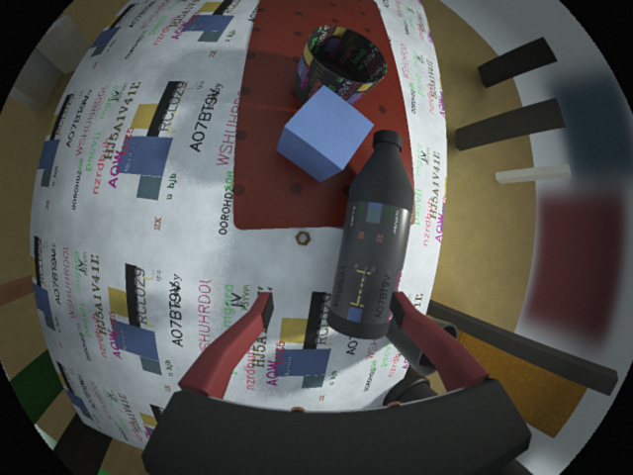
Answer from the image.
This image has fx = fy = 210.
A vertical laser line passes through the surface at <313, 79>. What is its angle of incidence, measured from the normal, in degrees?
88

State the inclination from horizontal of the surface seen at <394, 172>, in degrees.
29

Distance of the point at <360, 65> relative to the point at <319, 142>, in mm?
129

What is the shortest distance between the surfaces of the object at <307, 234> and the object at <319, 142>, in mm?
51

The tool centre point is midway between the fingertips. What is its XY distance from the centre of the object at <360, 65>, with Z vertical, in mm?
212

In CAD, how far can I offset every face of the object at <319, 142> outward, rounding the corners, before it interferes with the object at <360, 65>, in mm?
5

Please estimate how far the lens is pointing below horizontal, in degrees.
73

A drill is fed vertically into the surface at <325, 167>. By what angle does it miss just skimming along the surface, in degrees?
0

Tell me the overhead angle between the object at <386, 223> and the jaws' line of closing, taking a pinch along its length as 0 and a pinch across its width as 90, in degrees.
80

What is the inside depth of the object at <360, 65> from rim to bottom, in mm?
59

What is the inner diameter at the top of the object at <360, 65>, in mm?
75

